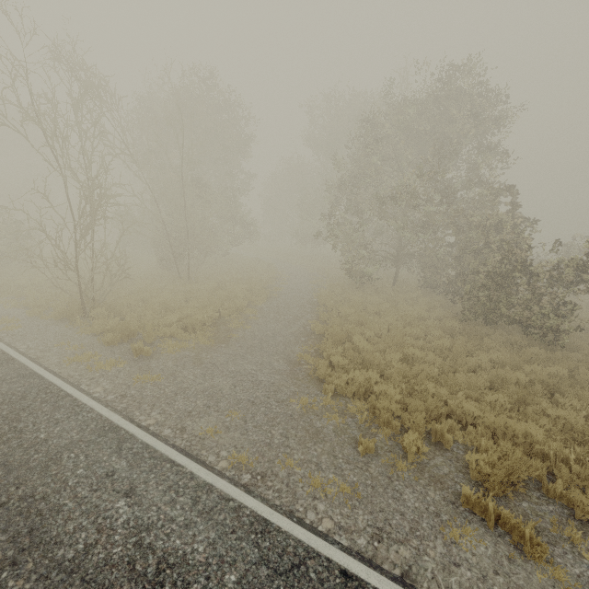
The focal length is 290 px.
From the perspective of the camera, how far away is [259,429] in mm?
6141

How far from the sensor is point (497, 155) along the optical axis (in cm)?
1490

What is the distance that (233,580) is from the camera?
340 centimetres

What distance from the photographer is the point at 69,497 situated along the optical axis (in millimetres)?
4207

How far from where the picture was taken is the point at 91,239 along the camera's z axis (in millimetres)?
10812

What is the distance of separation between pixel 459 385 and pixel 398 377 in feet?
6.42

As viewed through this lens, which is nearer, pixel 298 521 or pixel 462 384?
pixel 298 521

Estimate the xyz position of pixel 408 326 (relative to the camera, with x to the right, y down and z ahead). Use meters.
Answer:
(4.87, 1.36, 12.62)

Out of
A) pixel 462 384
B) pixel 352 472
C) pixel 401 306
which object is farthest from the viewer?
pixel 401 306

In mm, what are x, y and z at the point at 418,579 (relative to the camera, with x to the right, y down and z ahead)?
(1552, 3572, 3693)

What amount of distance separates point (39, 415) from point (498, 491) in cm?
850

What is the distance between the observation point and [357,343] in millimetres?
10008

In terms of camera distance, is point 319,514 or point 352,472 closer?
point 319,514

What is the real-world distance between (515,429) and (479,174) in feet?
50.5

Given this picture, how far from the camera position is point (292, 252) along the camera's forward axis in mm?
34844

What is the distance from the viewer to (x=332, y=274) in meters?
24.8

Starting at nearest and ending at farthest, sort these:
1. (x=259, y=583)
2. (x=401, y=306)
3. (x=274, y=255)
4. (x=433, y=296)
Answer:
1. (x=259, y=583)
2. (x=401, y=306)
3. (x=433, y=296)
4. (x=274, y=255)

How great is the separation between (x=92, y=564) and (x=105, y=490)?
1.05 metres

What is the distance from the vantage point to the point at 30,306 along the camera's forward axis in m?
11.9

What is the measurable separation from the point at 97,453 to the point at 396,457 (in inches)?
210

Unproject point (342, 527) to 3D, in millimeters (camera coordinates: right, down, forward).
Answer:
(698, 3370, 4254)

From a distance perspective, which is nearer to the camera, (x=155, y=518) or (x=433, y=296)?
(x=155, y=518)
